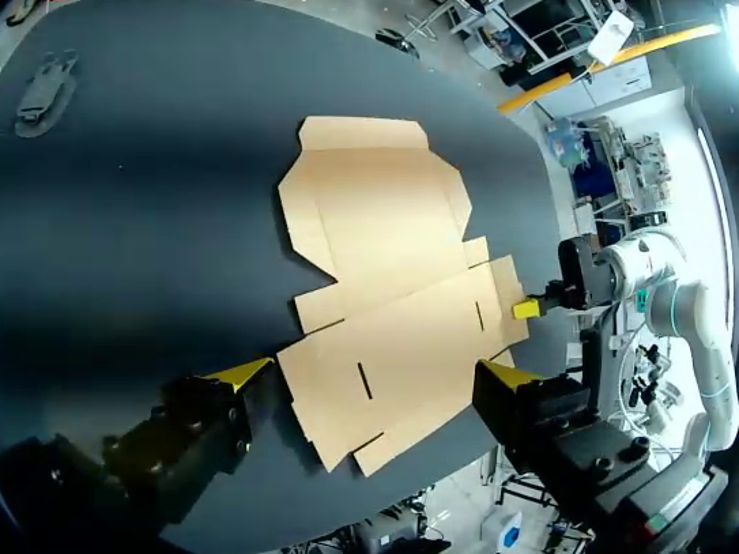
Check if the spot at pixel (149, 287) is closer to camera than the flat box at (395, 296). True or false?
True
